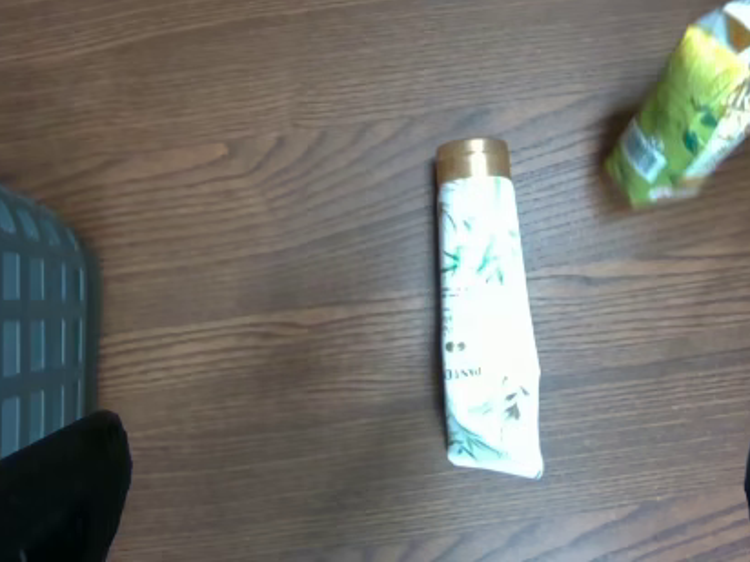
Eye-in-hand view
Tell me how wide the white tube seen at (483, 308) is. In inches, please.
2 inches

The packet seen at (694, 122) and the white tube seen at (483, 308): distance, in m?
0.16 meters

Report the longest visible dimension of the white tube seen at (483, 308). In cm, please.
20 centimeters

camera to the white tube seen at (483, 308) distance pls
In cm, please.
36 centimeters

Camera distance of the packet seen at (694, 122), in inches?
12 inches

